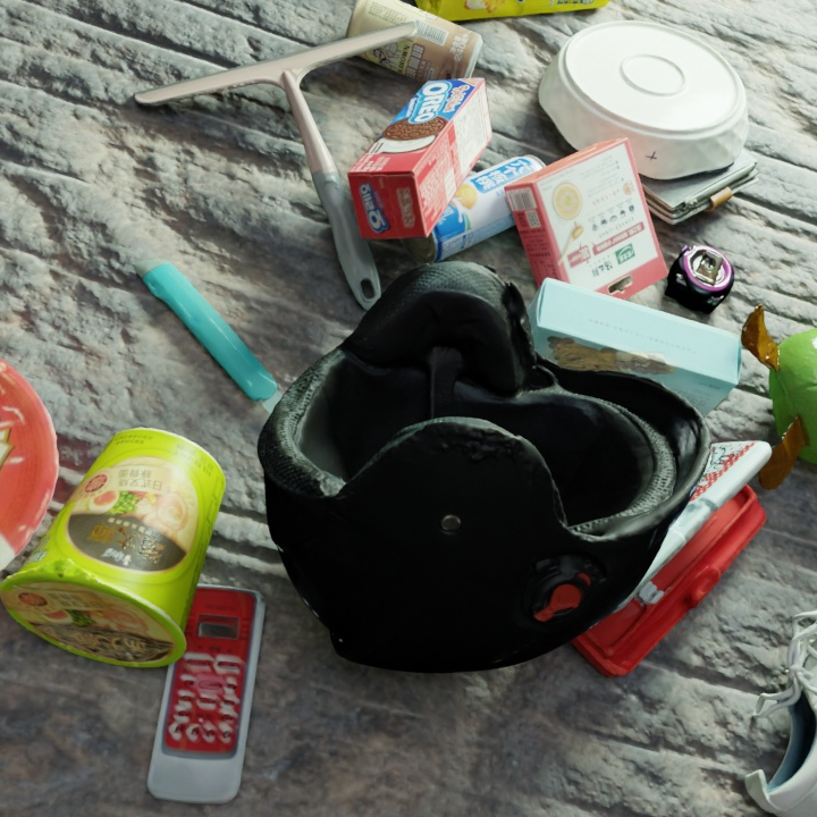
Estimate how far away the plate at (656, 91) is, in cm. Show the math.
Edge pixels: (538, 100), (747, 100)
Physical size across the line of sight ~ 19.7 cm
Apparent size = 747 - 538 = 209 px
Focal length ~ 1040 px
Depth = focal length * physical size / apparent size = 1040 * 19.7 / 209 = 98.0 cm
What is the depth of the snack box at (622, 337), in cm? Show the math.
Edge pixels: (527, 309), (739, 379)
Physical size across the line of sight ~ 18.1 cm
Apparent size = sqrt((739 - 527)**2 + (379 - 309)**2) = 223 px
Depth = focal length * physical size / apparent size = 1040 * 18.1 / 223 = 84.4 cm
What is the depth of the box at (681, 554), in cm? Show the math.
Edge pixels: (767, 443), (603, 675)
Physical size across the line of sight ~ 20.9 cm
Apparent size = sqrt((767 - 603)**2 + (675 - 443)**2) = 284 px
Depth = focal length * physical size / apparent size = 1040 * 20.9 / 284 = 76.5 cm
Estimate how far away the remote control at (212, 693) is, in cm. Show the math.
Edge pixels: (223, 587), (190, 803)
Physical size across the line of sight ~ 13.9 cm
Apparent size = sqrt((223 - 190)**2 + (803 - 587)**2) = 219 px
Depth = focal length * physical size / apparent size = 1040 * 13.9 / 219 = 66.0 cm
